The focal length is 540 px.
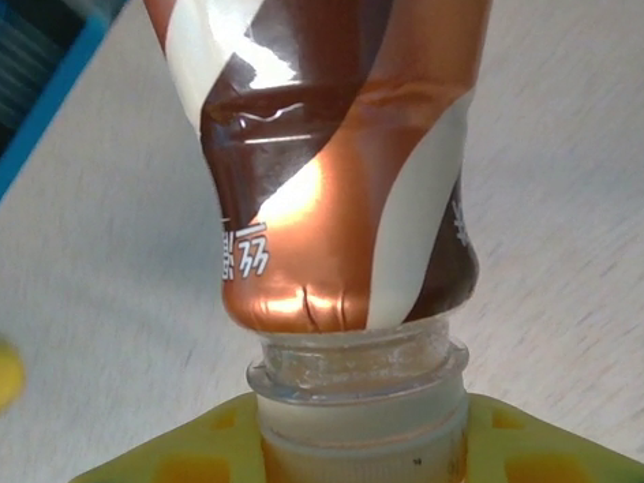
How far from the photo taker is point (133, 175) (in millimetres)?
572

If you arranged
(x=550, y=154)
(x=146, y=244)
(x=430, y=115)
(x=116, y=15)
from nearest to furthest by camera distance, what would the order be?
(x=430, y=115) → (x=550, y=154) → (x=146, y=244) → (x=116, y=15)

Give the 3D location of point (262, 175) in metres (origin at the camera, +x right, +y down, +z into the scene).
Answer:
(-0.007, -0.008, 0.064)

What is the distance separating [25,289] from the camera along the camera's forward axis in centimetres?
57.7

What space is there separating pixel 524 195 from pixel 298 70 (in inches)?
13.07

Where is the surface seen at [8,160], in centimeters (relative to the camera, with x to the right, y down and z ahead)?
(-40.8, -10.6, 72.0)

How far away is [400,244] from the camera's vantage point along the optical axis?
0.211ft

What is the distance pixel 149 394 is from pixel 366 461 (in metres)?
0.41

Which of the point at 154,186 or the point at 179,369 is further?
the point at 154,186

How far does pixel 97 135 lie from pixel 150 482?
63.5cm

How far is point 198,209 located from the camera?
50.4cm

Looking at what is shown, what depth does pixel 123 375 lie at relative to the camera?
463 millimetres

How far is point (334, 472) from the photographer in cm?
6.7

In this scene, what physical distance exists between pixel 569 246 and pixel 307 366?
307mm

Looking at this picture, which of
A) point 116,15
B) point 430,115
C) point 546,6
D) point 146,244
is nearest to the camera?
point 430,115

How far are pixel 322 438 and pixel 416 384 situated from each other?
14mm

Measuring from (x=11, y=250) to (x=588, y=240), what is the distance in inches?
23.28

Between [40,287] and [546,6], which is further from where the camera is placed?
[40,287]

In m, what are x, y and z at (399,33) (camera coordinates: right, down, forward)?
(0.009, -0.023, 0.058)

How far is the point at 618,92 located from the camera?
355 millimetres

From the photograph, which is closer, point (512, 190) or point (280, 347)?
point (280, 347)

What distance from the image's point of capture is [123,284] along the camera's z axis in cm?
50.9

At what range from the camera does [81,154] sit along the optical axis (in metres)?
0.63
